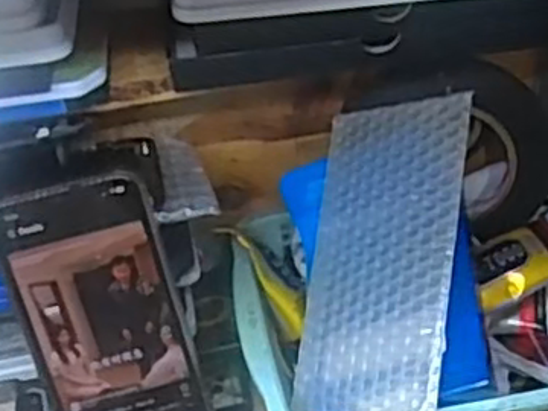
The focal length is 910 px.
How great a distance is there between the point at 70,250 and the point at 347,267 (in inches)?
5.44

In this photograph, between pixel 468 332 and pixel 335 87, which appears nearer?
pixel 468 332

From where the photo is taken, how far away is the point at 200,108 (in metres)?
0.535

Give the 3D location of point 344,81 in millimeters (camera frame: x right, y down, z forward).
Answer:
(42, -71, 537)

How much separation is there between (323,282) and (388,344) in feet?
0.189

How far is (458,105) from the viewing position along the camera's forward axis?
0.466 m

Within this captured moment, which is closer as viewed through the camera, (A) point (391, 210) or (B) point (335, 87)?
(A) point (391, 210)

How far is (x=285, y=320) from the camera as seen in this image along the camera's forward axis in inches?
20.59

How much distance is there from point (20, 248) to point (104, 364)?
0.071 metres

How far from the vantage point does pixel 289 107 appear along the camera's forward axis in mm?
541

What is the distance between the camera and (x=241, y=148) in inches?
21.82

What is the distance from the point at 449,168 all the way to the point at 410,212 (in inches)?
1.17

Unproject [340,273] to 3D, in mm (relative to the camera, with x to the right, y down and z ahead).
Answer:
(35, 36, 479)

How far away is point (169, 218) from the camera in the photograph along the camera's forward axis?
18.20 inches

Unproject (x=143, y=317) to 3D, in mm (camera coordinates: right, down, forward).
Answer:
(-64, 56, 461)

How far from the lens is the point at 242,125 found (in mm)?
547

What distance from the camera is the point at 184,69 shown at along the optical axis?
1.416 ft

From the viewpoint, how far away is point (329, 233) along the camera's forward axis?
494mm

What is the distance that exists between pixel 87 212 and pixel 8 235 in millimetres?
37

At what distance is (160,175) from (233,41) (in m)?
0.094

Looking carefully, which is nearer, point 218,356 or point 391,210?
point 391,210
